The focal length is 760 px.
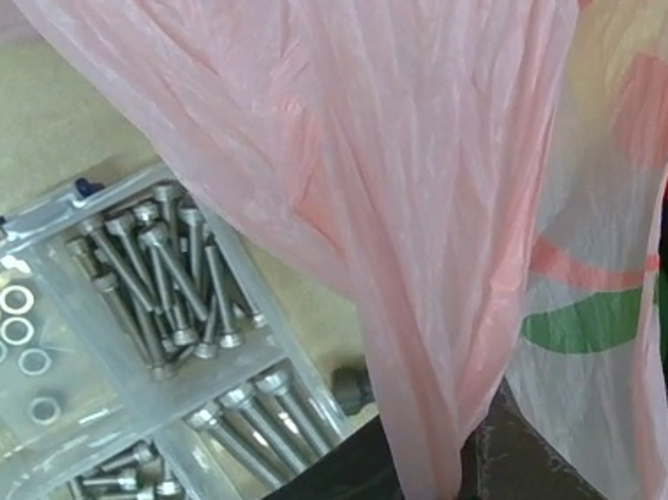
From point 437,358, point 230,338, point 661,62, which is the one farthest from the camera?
point 230,338

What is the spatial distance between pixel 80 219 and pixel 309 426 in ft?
0.338

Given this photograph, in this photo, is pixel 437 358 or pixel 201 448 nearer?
pixel 437 358

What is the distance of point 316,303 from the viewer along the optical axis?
0.920 feet

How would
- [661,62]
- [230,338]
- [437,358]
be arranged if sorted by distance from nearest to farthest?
[437,358], [661,62], [230,338]

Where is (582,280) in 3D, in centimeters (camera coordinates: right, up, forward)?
(4.7, -0.6, 13.9)

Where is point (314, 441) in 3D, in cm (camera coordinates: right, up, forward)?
(-0.6, -6.8, 28.0)

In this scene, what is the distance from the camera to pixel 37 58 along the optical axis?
255 mm

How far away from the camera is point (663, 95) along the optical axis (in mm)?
136

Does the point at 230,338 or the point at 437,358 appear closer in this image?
the point at 437,358

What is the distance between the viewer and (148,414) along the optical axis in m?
0.273

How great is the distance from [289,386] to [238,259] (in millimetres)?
50

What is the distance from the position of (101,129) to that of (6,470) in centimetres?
11.6

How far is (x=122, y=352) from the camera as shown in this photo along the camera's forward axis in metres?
0.268

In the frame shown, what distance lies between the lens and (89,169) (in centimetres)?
26.2

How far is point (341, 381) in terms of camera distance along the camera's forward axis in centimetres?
27.8

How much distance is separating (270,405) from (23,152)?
0.113m

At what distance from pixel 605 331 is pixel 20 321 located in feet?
0.640

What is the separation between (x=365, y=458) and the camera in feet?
0.300

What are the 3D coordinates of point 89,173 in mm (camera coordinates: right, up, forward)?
(-75, 24, 262)

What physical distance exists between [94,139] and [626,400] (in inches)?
7.52

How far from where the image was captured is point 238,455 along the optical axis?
0.279 m
